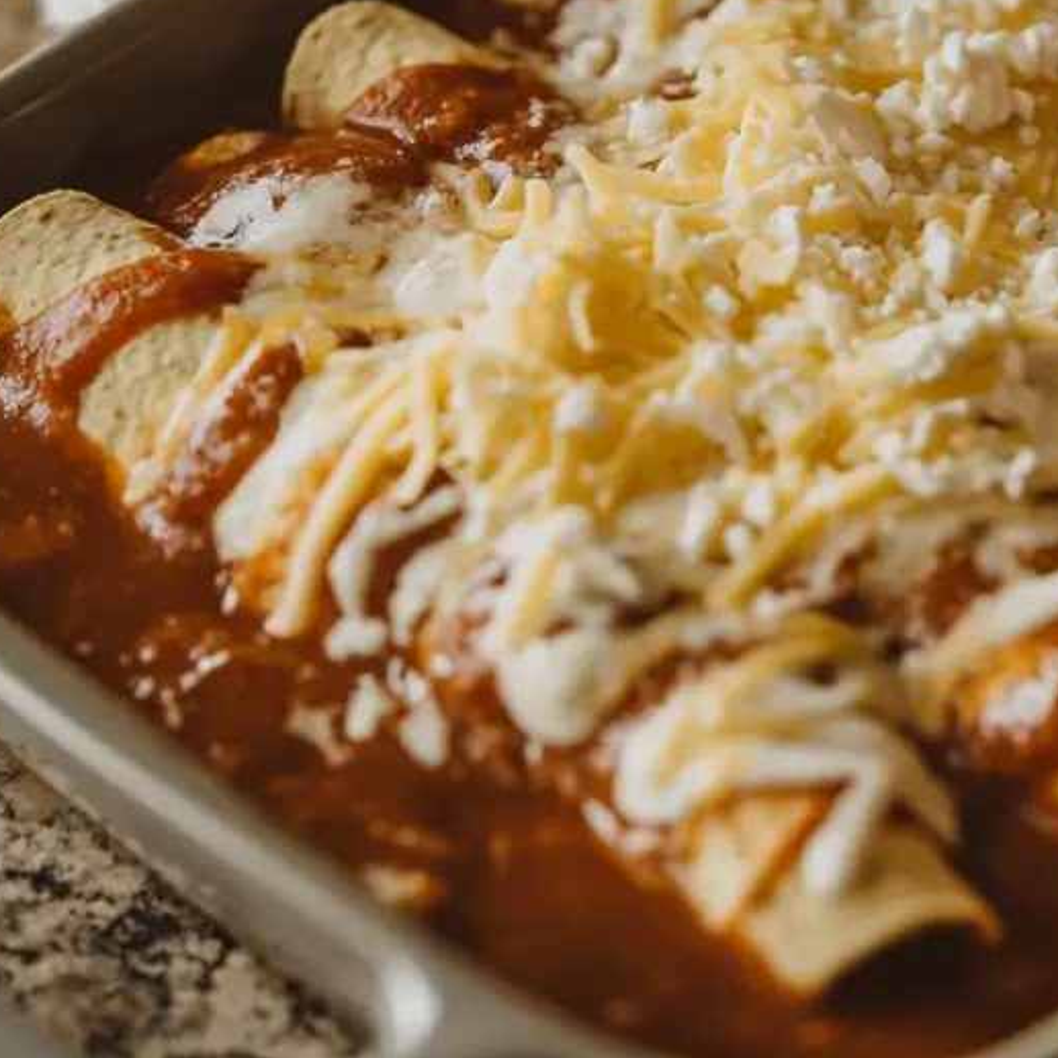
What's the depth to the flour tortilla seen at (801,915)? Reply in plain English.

Along the camera's viewing axis, the flour tortilla seen at (801,915) is 61.1 cm out.

